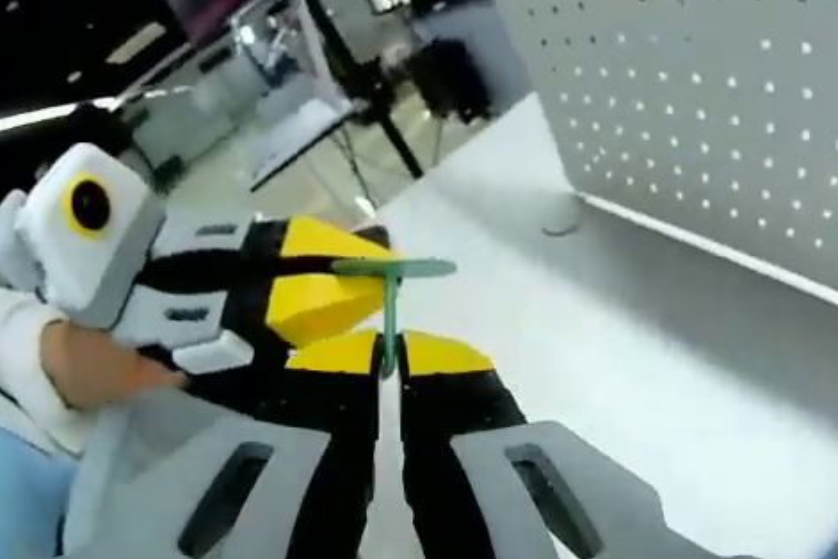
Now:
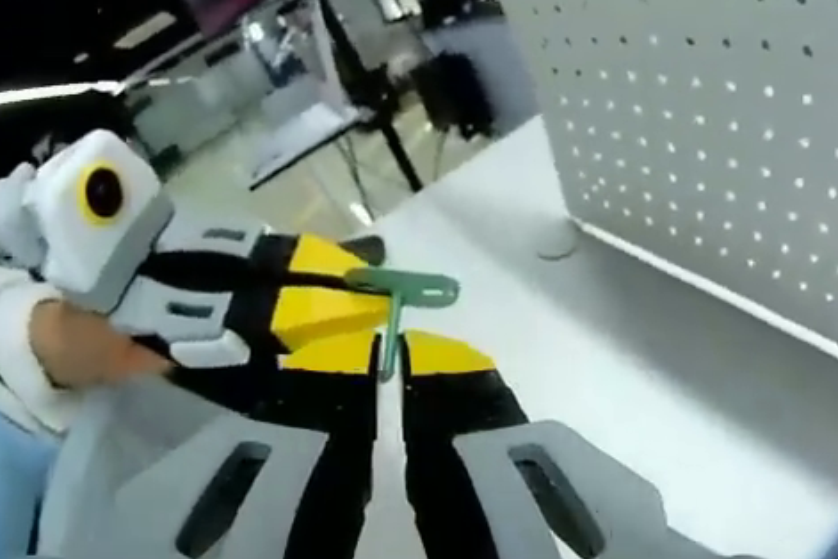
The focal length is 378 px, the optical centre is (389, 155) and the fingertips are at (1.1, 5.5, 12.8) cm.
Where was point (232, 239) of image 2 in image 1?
[223, 233]
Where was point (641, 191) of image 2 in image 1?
[643, 158]
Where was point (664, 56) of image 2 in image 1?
[654, 15]
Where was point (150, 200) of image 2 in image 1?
[139, 207]
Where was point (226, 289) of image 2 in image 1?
[221, 288]
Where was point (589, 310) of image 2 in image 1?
[599, 283]
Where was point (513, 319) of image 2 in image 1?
[522, 297]
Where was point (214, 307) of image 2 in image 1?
[210, 307]
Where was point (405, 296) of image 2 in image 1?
[400, 276]
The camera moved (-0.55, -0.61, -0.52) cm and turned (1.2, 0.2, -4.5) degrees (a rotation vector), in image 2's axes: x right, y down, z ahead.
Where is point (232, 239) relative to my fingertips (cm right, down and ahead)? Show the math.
In image 1: (223, 233)
Lens distortion: too large to triangulate
Estimated depth ≈ 17.1 cm
Right of the camera ≈ -7.7 cm
Down from the camera ≈ 4.1 cm
Offset = (right, down, depth) − fingertips = (-7.7, 4.1, 17.1) − (1.1, 5.5, 12.8) = (-8.8, -1.4, 4.3) cm
Is that point where the fingertips would close? no
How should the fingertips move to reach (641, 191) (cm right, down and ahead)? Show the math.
In image 1: (643, 158)
Lens distortion: too large to triangulate
Estimated depth ≈ 25.5 cm
Right of the camera ≈ 20.4 cm
Down from the camera ≈ 2.9 cm
Offset = (right, down, depth) − fingertips = (20.4, 2.9, 25.5) − (1.1, 5.5, 12.8) = (19.3, -2.6, 12.7) cm
Is that point where the fingertips would close? no
